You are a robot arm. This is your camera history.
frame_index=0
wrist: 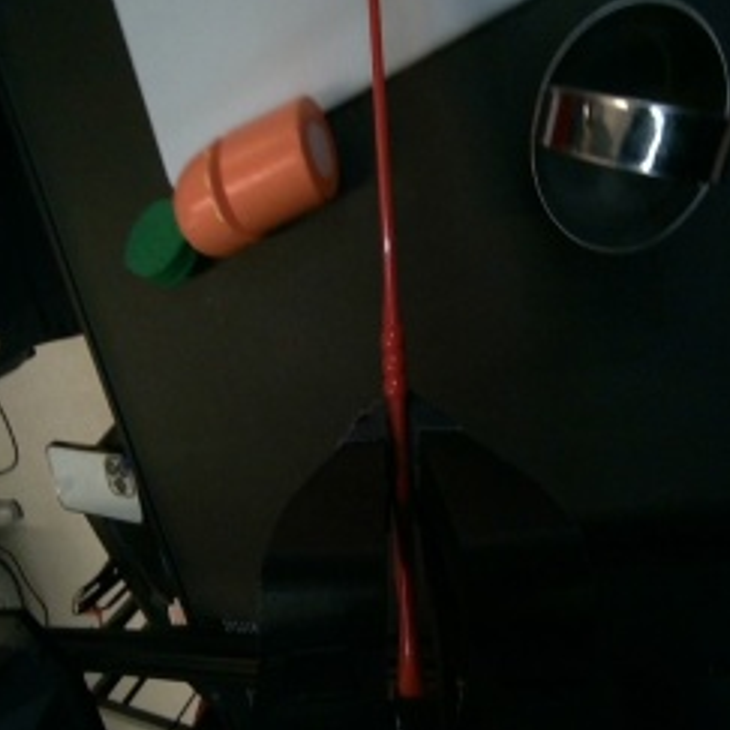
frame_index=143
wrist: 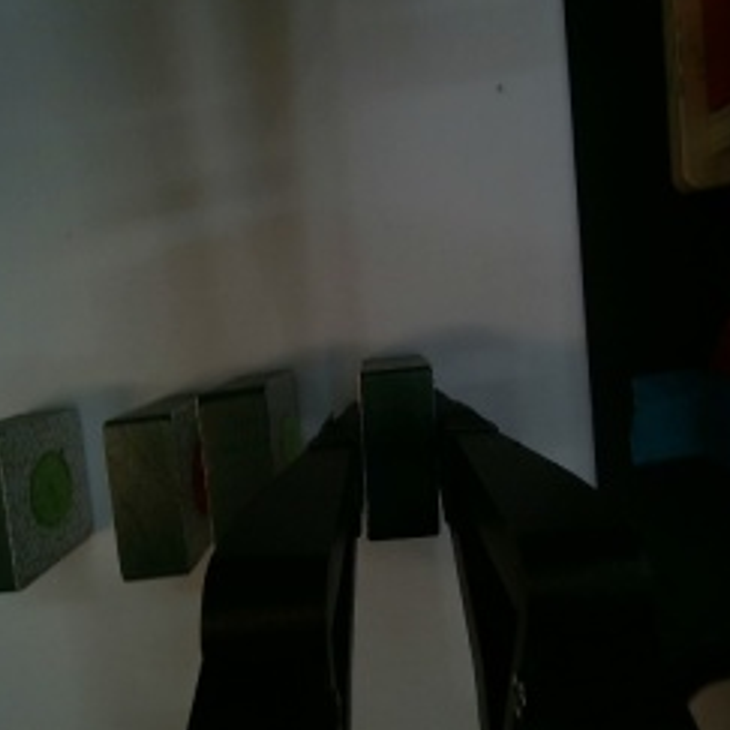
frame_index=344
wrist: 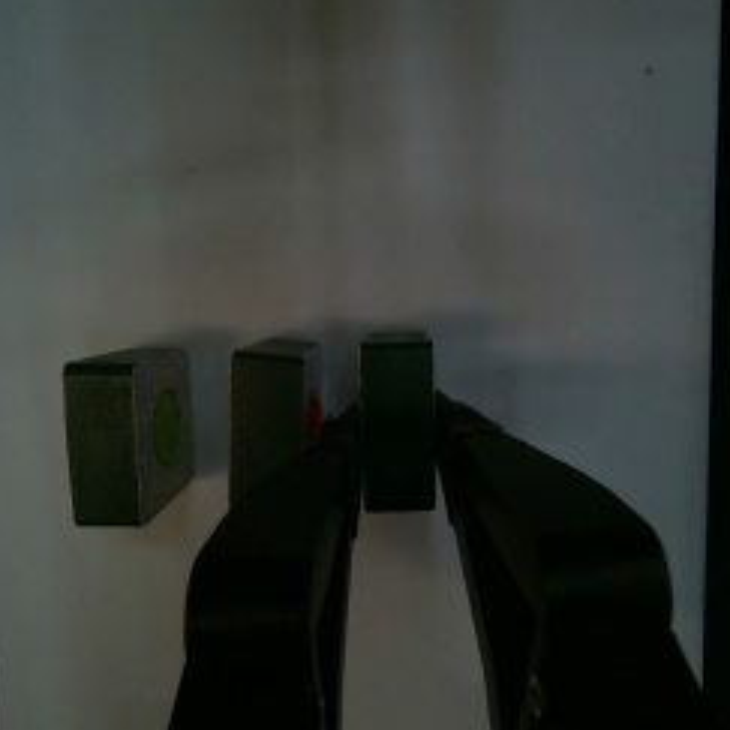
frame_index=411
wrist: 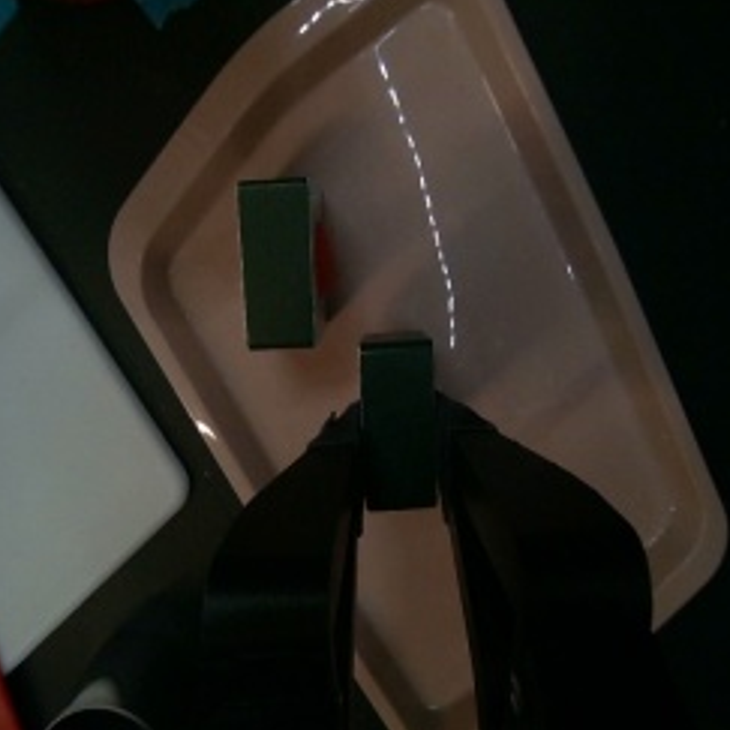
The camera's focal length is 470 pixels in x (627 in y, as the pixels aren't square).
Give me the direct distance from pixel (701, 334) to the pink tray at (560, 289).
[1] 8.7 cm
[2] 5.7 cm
2
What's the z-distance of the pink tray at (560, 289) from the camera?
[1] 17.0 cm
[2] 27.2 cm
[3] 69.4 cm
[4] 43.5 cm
1
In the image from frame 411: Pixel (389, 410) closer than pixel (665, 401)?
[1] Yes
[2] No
1
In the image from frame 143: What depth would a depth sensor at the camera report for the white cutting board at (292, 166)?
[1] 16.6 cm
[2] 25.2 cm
1
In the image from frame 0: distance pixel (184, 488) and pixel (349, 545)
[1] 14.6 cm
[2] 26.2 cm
2
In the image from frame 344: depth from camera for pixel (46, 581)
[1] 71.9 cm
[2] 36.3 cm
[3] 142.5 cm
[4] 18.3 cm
4
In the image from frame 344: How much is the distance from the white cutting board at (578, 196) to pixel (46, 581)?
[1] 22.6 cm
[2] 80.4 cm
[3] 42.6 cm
1
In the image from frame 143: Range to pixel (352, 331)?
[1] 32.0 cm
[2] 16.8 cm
2
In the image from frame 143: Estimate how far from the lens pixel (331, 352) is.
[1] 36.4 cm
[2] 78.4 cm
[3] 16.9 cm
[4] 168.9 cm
3
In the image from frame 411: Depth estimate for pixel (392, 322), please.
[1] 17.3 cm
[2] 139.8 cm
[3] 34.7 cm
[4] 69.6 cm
1
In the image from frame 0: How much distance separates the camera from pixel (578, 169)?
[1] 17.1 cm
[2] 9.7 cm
1
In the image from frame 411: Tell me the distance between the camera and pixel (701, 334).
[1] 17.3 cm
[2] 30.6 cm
1
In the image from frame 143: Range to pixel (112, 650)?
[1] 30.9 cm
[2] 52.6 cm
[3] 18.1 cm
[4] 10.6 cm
3
